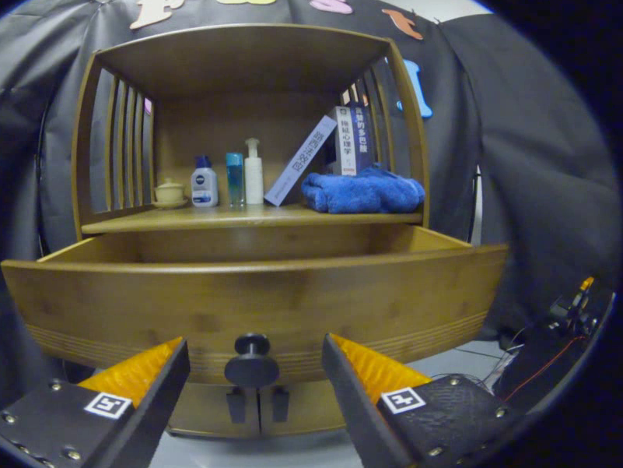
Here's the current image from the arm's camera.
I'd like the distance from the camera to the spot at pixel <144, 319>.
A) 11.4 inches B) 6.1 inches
B
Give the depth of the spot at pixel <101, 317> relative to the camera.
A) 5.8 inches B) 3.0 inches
A
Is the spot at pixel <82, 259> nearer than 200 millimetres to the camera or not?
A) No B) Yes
A
